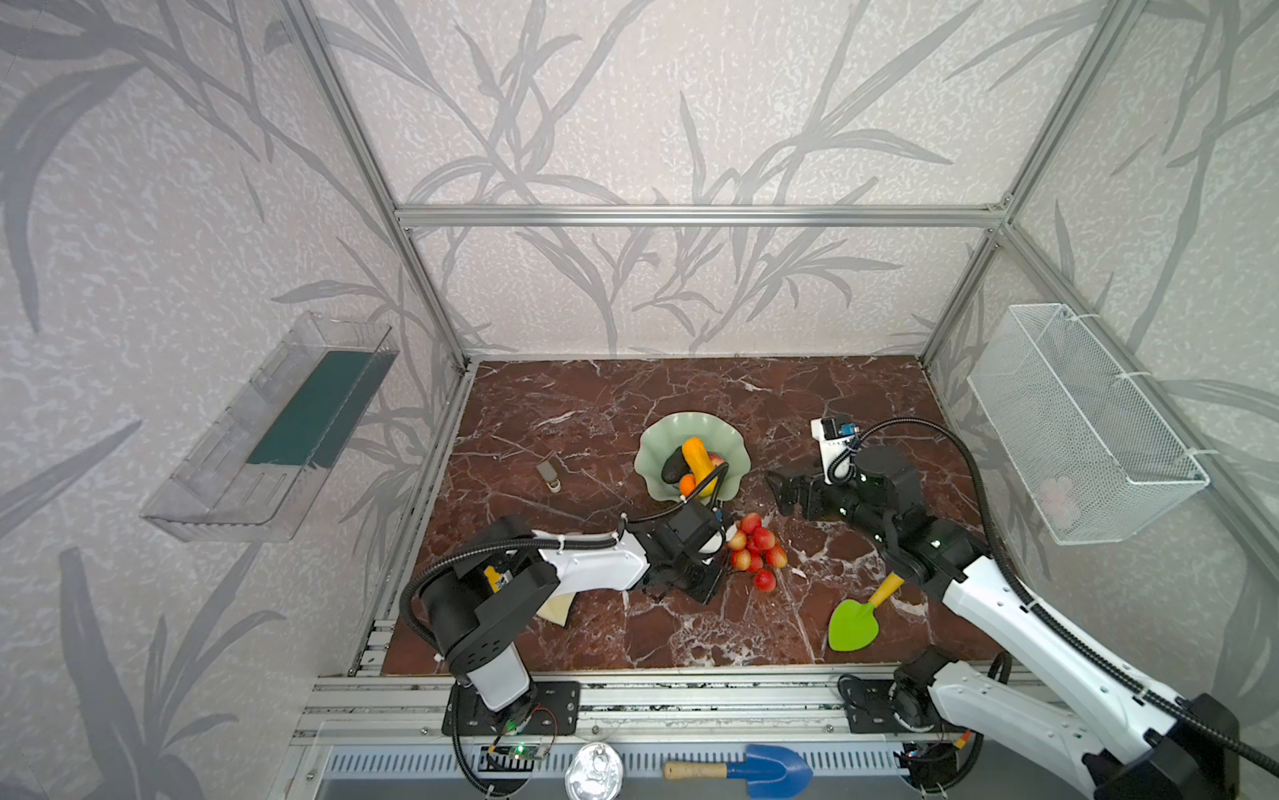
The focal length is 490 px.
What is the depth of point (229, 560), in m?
0.634
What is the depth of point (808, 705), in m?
0.772
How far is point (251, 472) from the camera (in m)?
0.648
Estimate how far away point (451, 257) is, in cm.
104.9
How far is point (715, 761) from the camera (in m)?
0.717
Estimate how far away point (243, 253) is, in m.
0.650
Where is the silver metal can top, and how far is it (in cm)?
(591, 769), 66.1 cm
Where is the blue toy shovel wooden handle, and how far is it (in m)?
(772, 772), 0.706 m
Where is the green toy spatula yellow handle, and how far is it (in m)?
(853, 626), 0.834 m
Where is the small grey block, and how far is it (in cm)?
(549, 474), 98.6 cm
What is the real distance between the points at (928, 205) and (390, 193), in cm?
103.8
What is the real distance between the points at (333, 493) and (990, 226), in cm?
131.7
